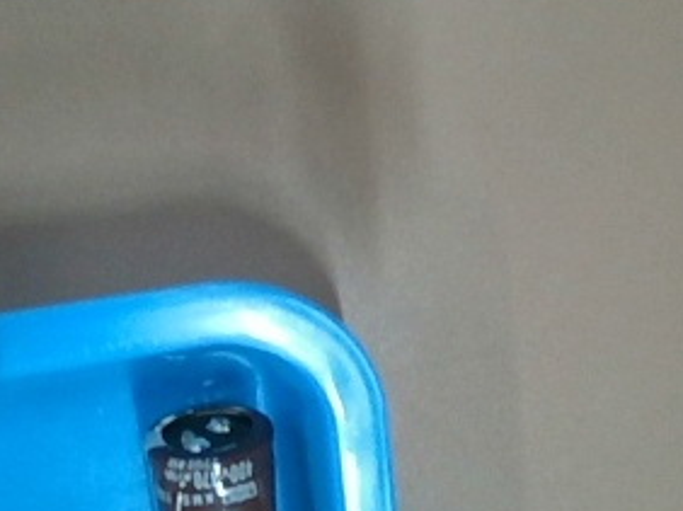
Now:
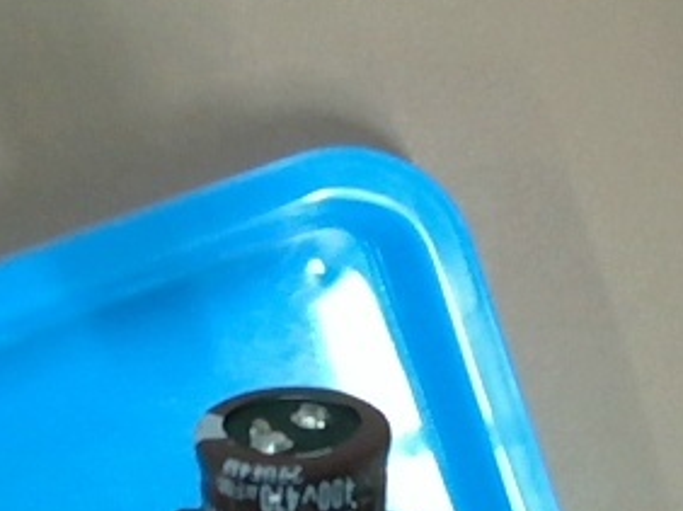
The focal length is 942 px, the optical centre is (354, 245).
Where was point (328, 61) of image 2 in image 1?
[268, 157]
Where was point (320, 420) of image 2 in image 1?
moved
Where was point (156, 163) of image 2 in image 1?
[36, 233]
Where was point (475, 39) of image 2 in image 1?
[445, 167]
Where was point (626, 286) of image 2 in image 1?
[544, 465]
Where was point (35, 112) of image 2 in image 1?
out of view
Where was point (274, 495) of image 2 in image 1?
moved
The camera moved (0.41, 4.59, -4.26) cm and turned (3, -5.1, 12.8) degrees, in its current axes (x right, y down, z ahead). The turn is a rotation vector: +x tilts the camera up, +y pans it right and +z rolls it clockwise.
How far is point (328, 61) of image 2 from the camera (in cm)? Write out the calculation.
In image 1: (268, 157)
Lens distortion: small
Corrected for the turn = (268, 157) rotated by (-3, 5.1, -12.8) degrees = (340, 218)
Parallax in y = 218 - 61 = 157 px
Pixels from centre = 218 - 245 = -27 px
Depth = (focal length * move down - pixels from centre * move ahead) / parallax = (942 * 4.59 - (-27) * (-4.26)) / 157 = (4323.78 - 115.02) / 157 = 4208.76 / 157 = 26.8 cm
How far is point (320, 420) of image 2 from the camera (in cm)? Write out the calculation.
In image 1: it moved, so can't triangulate
Estimated depth: about 14.4 cm
